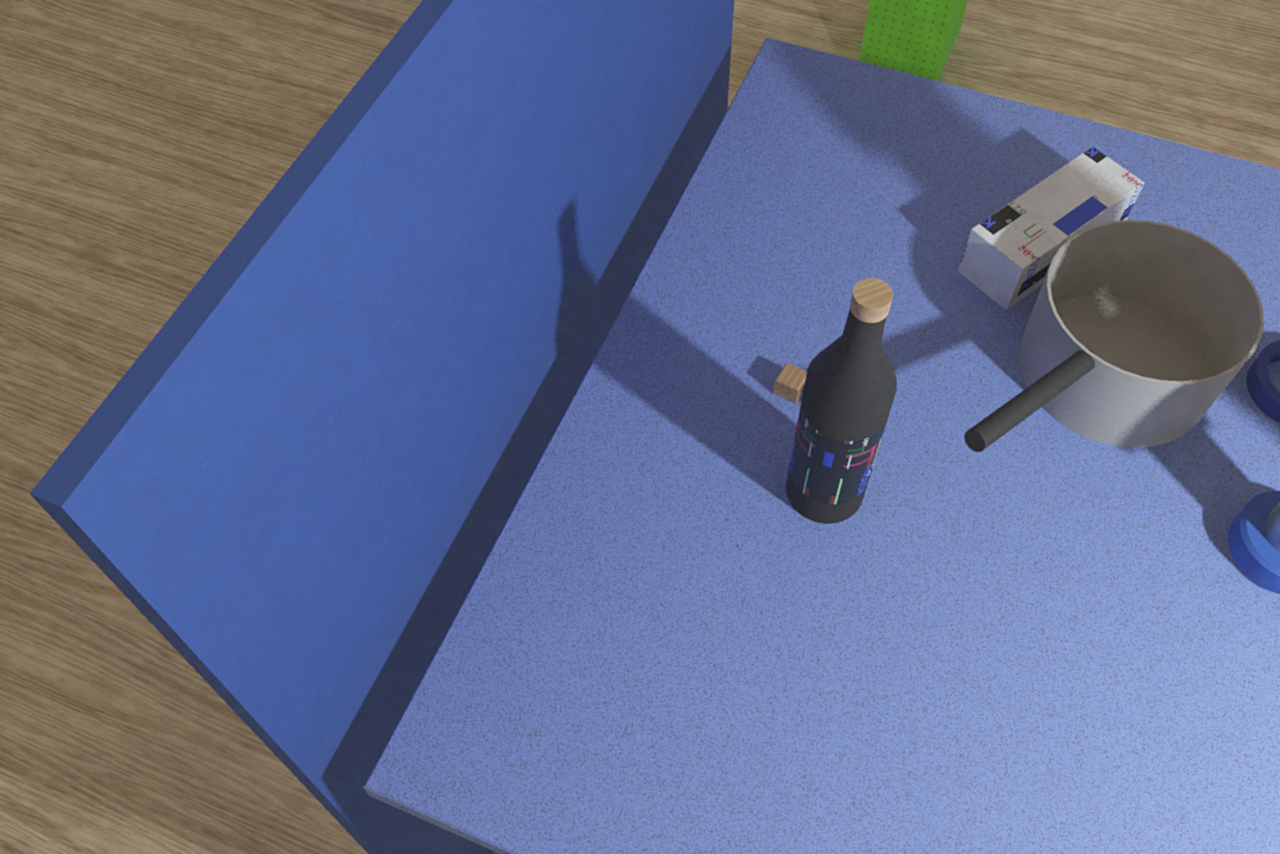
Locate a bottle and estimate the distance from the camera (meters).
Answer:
(843,412), 0.947 meters

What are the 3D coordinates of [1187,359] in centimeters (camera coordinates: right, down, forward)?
(56.8, -7.0, 119.7)

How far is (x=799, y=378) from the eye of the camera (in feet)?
3.821

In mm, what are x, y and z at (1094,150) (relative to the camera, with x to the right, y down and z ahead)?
(501, -305, 1271)

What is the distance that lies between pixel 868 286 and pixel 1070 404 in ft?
1.206

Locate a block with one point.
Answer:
(790, 383)

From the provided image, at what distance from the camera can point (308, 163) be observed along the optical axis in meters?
0.708

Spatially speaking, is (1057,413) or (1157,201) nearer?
(1057,413)

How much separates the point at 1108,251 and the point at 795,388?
1.170ft

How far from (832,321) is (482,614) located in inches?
19.10

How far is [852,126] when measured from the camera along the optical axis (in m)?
1.395

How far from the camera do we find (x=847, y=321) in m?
0.899

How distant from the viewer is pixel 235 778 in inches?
71.54

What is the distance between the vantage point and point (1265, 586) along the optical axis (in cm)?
105.6

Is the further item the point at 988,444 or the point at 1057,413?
the point at 1057,413

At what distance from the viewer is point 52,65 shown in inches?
107.43

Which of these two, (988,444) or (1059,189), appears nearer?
(988,444)

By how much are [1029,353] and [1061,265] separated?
0.313 feet

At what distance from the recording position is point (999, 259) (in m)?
1.204
